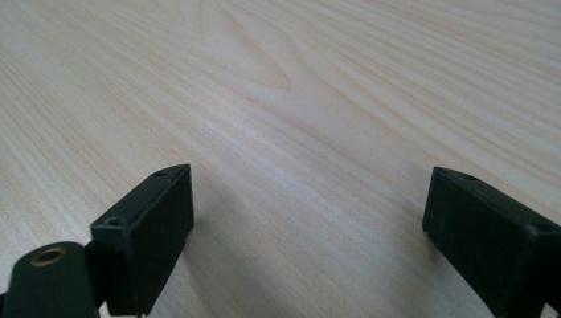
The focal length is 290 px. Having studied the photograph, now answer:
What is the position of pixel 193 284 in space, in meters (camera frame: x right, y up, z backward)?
(-0.028, -0.041, -0.093)

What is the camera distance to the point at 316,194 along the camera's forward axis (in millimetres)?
107

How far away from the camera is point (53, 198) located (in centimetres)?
10.8

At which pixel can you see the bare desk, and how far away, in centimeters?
(298, 92), 13.1 centimeters

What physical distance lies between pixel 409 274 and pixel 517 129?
0.265ft

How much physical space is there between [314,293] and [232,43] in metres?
0.122

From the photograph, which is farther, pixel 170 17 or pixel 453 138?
pixel 170 17

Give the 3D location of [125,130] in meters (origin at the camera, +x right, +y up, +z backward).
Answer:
(-0.066, 0.012, -0.122)

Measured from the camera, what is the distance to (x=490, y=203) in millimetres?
67

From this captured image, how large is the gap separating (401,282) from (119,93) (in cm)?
13.9

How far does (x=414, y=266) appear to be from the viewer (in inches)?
3.73

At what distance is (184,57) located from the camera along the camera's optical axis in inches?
5.61

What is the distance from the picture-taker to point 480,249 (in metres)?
0.070

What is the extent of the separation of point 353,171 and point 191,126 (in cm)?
7.0

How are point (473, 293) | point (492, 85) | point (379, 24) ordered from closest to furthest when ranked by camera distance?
point (473, 293) → point (492, 85) → point (379, 24)

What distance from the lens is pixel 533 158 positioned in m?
0.113

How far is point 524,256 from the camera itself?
0.059 metres

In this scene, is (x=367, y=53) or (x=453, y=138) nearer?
(x=453, y=138)
